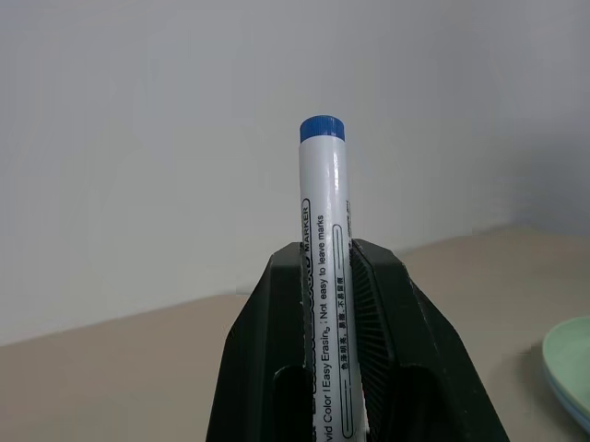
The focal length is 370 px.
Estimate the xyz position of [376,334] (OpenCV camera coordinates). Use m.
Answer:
(0.014, 0.020, 0.065)

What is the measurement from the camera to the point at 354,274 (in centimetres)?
8.4

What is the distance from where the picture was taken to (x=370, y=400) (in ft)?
0.223

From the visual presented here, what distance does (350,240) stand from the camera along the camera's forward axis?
0.302ft

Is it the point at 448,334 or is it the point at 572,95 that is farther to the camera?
the point at 572,95

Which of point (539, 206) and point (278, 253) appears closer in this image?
point (278, 253)

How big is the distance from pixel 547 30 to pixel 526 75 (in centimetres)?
10.5

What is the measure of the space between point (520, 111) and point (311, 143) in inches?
34.69

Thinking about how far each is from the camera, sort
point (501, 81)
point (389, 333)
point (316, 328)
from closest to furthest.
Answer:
point (389, 333), point (316, 328), point (501, 81)

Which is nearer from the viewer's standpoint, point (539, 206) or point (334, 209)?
point (334, 209)

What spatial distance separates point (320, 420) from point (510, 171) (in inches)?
35.11

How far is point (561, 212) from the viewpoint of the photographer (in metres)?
0.876

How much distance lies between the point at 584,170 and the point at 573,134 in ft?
0.323

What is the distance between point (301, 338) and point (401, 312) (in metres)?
0.018

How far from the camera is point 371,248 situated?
0.085 metres

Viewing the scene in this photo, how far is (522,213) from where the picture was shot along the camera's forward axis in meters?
0.843

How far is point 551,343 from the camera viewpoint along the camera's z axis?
0.303 m

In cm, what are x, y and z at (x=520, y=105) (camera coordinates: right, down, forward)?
(49.6, -26.0, 79.2)

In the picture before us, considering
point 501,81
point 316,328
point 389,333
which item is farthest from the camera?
point 501,81

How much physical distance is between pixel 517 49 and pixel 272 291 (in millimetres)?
937

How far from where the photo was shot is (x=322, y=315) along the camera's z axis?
83 millimetres

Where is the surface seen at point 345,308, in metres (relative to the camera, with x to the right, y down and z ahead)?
(0.011, 0.020, 0.084)

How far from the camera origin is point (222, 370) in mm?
61
